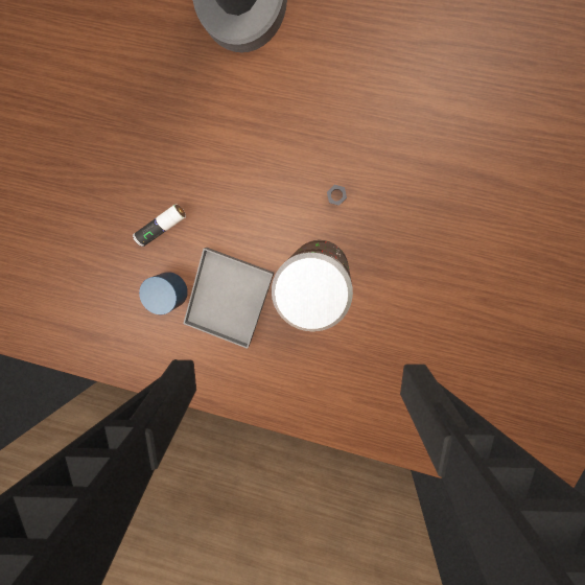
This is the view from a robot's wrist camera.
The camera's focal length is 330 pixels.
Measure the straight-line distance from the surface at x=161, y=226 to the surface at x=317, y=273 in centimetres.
Approximately 21.5 cm
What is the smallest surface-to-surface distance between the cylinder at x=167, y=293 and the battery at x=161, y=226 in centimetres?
Approximately 3.7 cm
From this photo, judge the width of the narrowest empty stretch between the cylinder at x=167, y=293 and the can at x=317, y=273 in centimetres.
Approximately 13.3 cm
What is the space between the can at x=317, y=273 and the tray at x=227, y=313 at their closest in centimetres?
Approximately 2.1 cm
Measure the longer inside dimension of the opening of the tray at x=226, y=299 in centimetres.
Approximately 9.7 cm
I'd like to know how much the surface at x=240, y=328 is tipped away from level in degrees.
Approximately 0°
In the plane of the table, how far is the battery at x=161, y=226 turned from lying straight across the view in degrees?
Approximately 31°
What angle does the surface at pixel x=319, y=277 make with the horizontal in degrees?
Approximately 0°
